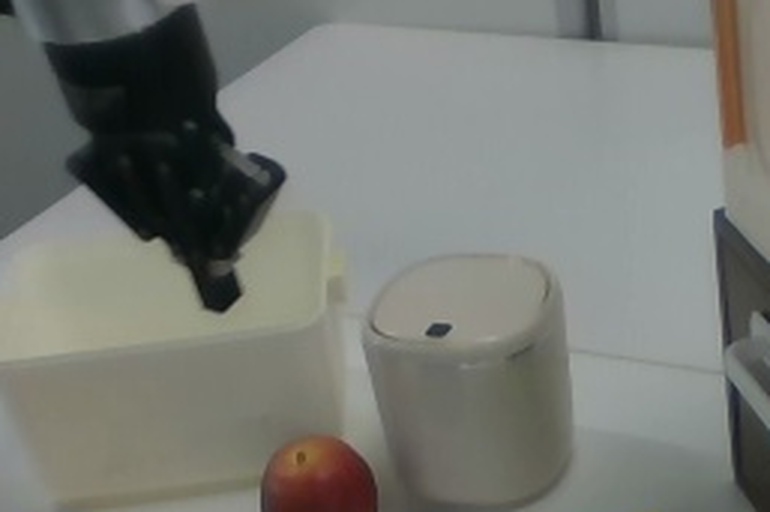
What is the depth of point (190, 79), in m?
0.87
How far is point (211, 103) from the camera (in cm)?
88.3
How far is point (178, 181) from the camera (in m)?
0.90
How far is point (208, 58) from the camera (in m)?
0.88
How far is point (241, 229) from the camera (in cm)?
91.0
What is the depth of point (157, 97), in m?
0.86
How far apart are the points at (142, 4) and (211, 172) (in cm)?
9.9
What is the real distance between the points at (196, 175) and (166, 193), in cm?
2.2
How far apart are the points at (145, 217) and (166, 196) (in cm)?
2.7
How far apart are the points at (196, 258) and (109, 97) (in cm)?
11.5
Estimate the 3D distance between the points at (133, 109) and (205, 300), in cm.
13.8
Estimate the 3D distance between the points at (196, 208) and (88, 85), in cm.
9.5
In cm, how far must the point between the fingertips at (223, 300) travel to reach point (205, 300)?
1.3
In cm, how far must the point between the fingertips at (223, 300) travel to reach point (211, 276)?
2.6
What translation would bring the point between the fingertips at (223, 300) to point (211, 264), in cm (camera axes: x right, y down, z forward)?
-0.1, -1.6, -2.9
